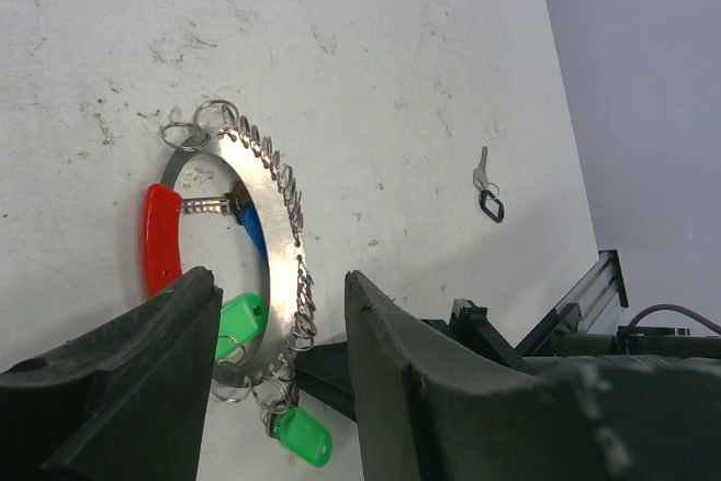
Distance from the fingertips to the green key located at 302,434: 16.2 cm.
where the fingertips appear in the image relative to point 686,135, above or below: Below.
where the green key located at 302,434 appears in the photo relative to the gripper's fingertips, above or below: Below.
